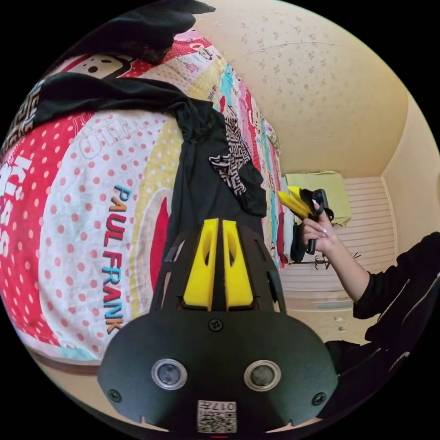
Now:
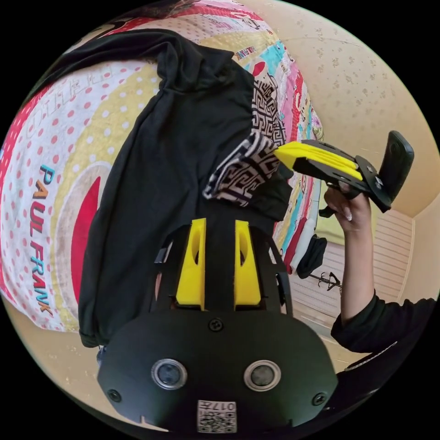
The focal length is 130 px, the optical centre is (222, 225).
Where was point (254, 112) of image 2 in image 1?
[229, 143]
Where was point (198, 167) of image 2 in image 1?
[213, 188]
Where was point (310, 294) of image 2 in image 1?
[311, 280]
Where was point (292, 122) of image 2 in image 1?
[251, 139]
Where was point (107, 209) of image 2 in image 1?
[177, 217]
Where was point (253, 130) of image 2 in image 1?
[231, 156]
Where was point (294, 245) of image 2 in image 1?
[281, 236]
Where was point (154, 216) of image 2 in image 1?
[201, 220]
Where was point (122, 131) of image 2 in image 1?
[172, 168]
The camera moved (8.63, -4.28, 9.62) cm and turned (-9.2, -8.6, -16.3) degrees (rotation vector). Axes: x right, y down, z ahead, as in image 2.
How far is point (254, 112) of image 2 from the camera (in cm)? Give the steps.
In image 1: (229, 143)
Lens distortion: too large to triangulate
Estimated depth ≈ 22.4 cm
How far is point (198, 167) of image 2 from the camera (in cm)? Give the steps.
In image 1: (213, 188)
Lens distortion: small
Without the rotation = (213, 188) rotated by (9.2, 8.6, 16.3) degrees = (247, 166)
Disparity in x = 247 - 198 = 49 px
Pixels from centre = 247 - 222 = 25 px
Depth = (focal length · move right - pixels from centre · move ahead) / disparity = (130 · 8.63 - 25 · 9.62) / 49 = (1121.9 - 240.5) / 49 = 881.4 / 49 = 18.0 cm
